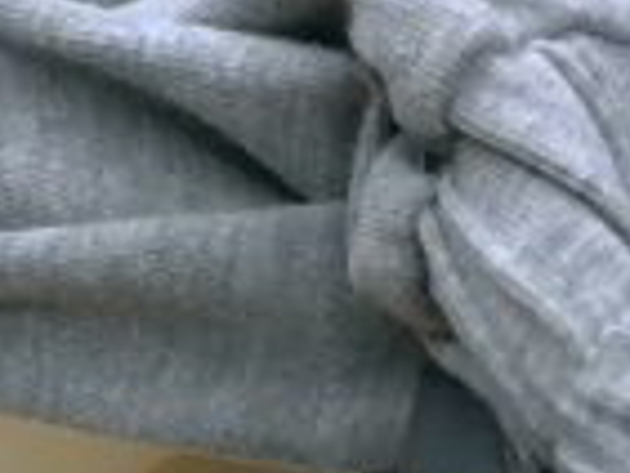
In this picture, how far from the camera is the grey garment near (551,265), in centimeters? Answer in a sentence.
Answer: The camera sees the grey garment near (551,265) at a depth of 8.8 cm.
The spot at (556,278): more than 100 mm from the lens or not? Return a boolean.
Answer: false
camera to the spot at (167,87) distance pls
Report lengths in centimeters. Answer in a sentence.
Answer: The range from the camera to the spot at (167,87) is 11.7 cm.
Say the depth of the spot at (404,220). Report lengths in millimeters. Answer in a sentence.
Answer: The camera is separated from the spot at (404,220) by 98 mm.
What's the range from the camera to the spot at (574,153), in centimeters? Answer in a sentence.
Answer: The camera sees the spot at (574,153) at a depth of 9.1 cm.
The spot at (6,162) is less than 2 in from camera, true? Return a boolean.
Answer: false
